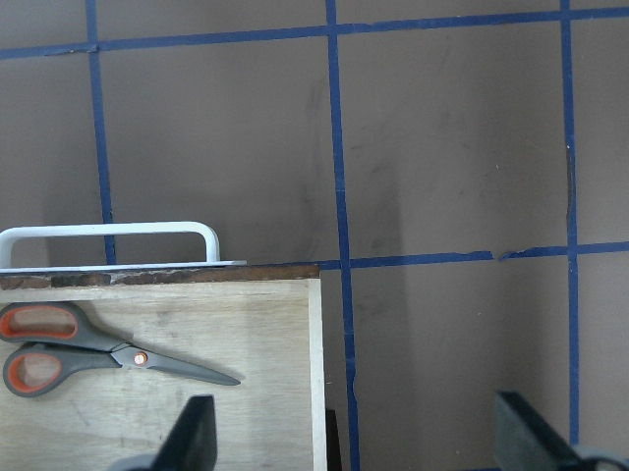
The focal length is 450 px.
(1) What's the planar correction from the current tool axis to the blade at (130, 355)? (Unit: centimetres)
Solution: 16.1 cm left, 5.6 cm down
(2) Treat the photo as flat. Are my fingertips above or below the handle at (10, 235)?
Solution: below
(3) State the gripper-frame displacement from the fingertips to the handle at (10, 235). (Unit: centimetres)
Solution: 23.9 cm left, 4.2 cm up, 18.0 cm forward
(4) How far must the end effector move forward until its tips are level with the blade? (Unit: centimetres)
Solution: 19.9 cm
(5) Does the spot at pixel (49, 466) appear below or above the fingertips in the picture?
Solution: below
